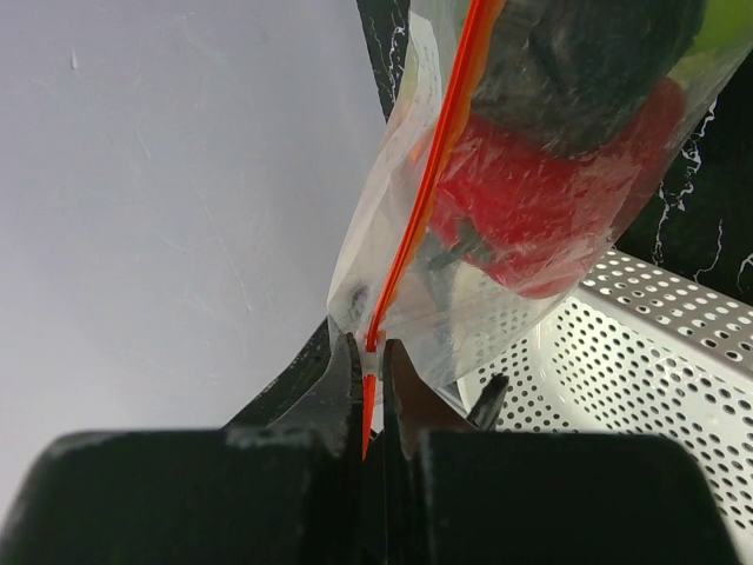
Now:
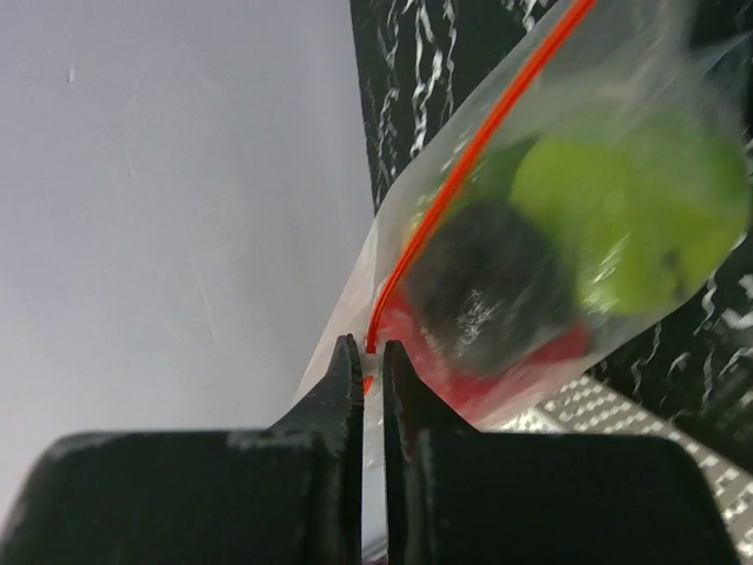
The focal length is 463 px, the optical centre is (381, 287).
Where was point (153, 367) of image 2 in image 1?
[195, 349]
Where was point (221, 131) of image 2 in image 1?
[230, 101]
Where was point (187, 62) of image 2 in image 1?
[186, 34]
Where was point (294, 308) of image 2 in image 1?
[327, 277]
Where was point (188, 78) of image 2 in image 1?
[189, 50]
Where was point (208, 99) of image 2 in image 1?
[212, 69]
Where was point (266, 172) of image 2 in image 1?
[280, 139]
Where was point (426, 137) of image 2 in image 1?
hidden
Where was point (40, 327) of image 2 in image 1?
[82, 319]
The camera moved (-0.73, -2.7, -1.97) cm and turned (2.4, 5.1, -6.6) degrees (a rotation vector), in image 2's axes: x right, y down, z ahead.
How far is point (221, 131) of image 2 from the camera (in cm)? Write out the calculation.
In image 1: (230, 101)
Lens distortion: small
Without the rotation = (230, 101) rotated by (-2.4, -5.1, 6.6) degrees = (208, 99)
Parallax in y = 99 − 131 = -32 px
Pixels from centre = 99 − 287 = -188 px
Depth = (focal length × move down − pixels from centre × move ahead) ÷ parallax = (463 × (-2.7) − (-188) × (-1.97)) ÷ (-32) = (-1250.1 − 370.36) ÷ (-32) = -1620.46 ÷ (-32) = 50.6 cm
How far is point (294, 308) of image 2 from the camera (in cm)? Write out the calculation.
In image 1: (327, 277)
Lens distortion: small
Without the rotation = (327, 277) rotated by (-2.4, -5.1, 6.6) degrees = (285, 288)
Parallax in y = 288 − 308 = -20 px
Pixels from centre = 288 − 287 = 1 px
Depth = (focal length × move down − pixels from centre × move ahead) ÷ parallax = (463 × (-2.7) − 1 × (-1.97)) ÷ (-20) = (-1250.1 − (-1.97)) ÷ (-20) = -1248.13 ÷ (-20) = 62.4 cm
